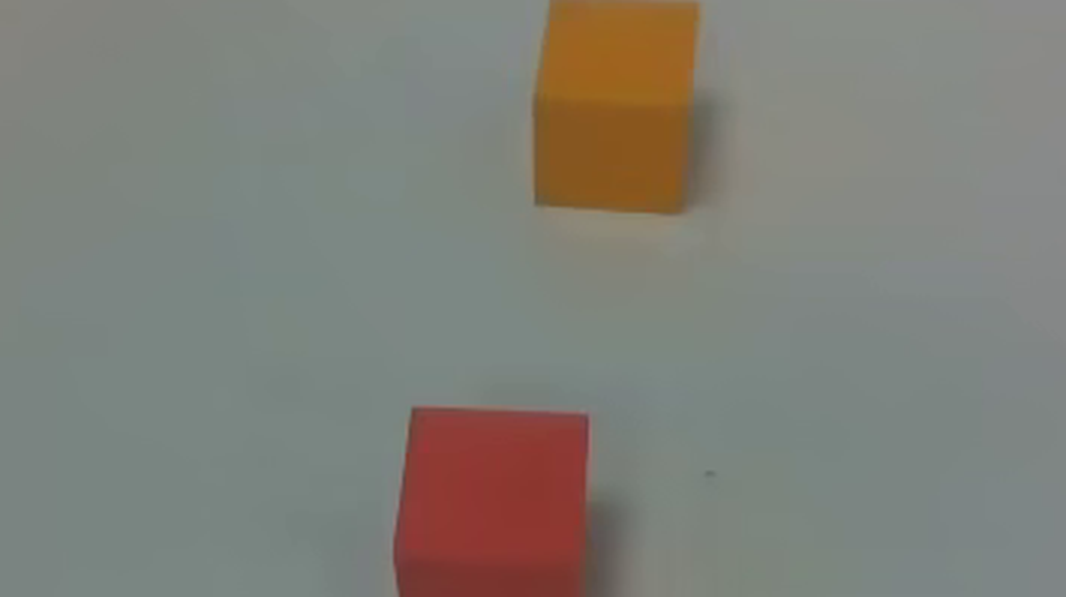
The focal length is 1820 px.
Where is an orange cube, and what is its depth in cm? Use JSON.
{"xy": [617, 100], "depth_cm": 46.7}
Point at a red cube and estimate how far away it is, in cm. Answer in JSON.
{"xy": [493, 529], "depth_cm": 38.7}
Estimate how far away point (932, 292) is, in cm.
48.0
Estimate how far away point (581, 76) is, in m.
0.473
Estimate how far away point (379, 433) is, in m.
0.454
